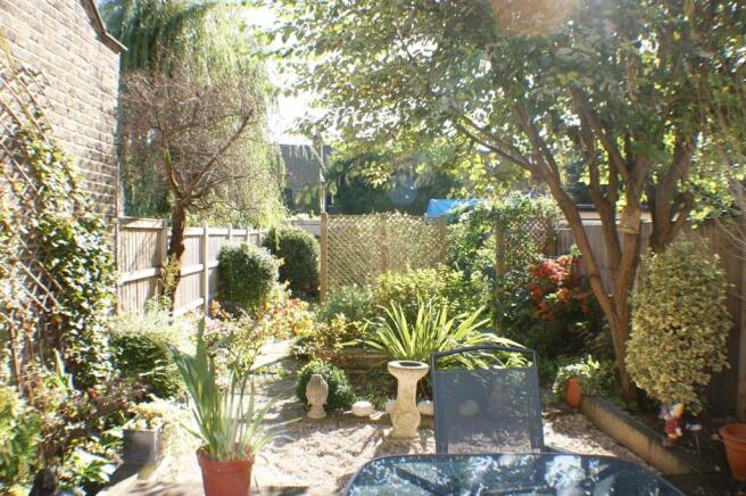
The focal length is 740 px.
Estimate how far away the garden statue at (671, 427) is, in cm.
520.0
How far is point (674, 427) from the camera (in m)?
5.125
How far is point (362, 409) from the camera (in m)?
6.037
